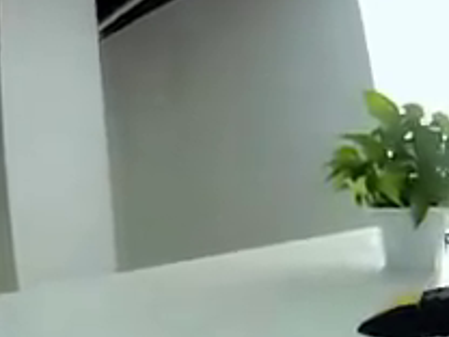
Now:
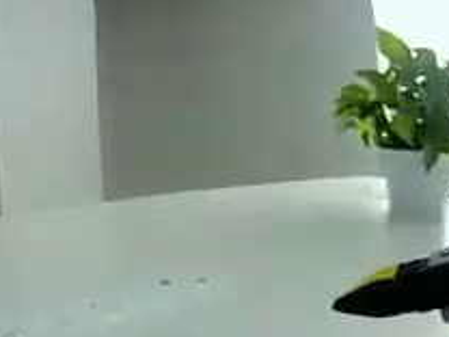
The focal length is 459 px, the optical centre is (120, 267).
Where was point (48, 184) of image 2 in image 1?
[61, 251]
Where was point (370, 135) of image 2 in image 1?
[363, 195]
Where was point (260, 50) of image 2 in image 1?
[262, 109]
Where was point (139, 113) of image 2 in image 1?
[148, 177]
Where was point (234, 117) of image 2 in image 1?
[241, 177]
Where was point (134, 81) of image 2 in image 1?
[143, 145]
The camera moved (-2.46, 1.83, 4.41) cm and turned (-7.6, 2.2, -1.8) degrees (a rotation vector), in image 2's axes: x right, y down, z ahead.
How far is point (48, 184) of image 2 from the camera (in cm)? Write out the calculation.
Match in image 1: (61, 251)
Lens distortion: small
Without the rotation = (61, 251) rotated by (7.6, -2.2, 1.8) degrees = (44, 187)
Disparity in x = 44 - 48 = -4 px, too small to triangulate
Depth: about 261.3 cm
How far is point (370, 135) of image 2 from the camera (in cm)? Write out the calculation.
Match in image 1: (363, 195)
Lens distortion: too large to triangulate
Depth: about 80.8 cm
